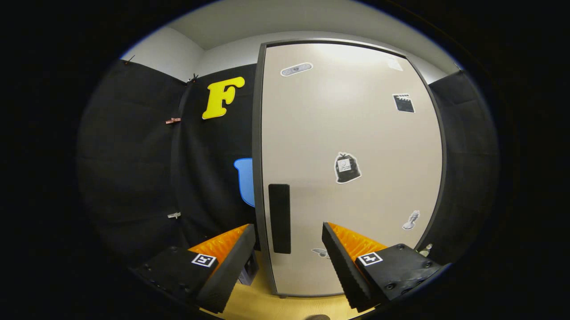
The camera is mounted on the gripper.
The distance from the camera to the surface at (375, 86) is 186 millimetres.
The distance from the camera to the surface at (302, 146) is 222 millimetres.
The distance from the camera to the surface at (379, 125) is 191 millimetres.
